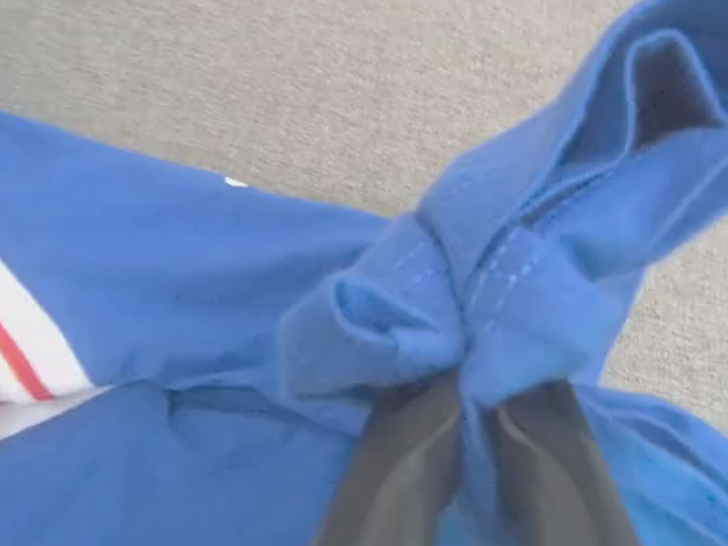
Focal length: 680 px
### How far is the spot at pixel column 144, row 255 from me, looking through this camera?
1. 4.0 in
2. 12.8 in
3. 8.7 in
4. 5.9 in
3. 8.7 in

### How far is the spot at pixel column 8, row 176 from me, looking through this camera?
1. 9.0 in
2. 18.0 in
1. 9.0 in

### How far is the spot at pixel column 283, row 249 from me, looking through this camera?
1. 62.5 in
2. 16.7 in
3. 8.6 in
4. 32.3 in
3. 8.6 in

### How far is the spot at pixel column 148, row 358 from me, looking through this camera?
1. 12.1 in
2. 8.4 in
2. 8.4 in

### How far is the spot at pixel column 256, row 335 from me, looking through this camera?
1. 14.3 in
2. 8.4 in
2. 8.4 in

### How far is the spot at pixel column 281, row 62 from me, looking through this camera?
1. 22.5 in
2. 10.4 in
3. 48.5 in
2. 10.4 in

